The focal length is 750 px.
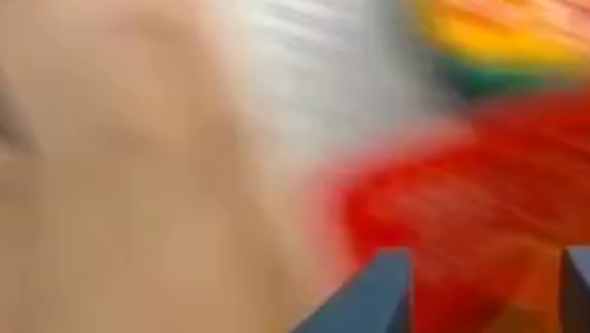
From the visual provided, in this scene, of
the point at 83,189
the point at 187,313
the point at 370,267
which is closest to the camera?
the point at 370,267

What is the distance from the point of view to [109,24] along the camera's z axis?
1.502 feet

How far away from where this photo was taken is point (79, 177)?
408 millimetres

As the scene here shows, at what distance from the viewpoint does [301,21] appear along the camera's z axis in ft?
1.461

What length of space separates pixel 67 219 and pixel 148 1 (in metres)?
0.144

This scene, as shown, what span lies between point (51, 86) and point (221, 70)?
0.092 meters

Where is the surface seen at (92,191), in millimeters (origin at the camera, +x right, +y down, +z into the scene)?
(-100, 13, 403)

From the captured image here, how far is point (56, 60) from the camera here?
44.8 cm

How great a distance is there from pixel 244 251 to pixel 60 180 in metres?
0.105

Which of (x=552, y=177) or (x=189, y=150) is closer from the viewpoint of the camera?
(x=552, y=177)

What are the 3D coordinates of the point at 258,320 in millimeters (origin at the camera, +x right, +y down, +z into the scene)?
(-15, 72, 359)

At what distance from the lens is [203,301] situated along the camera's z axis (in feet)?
1.201

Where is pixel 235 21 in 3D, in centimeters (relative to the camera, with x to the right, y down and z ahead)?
(-3.3, -8.5, 45.0)

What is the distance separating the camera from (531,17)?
0.212m

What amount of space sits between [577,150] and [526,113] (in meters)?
0.019

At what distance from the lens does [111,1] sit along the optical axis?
467 mm

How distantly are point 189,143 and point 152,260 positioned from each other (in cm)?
6.7

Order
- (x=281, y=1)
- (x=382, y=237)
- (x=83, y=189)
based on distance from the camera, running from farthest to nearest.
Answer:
(x=281, y=1)
(x=83, y=189)
(x=382, y=237)

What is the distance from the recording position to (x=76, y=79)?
17.30 inches

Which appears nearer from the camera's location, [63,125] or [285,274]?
[285,274]

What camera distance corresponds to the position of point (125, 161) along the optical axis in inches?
16.12

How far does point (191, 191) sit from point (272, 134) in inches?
2.03

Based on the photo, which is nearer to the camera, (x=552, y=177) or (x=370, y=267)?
(x=370, y=267)
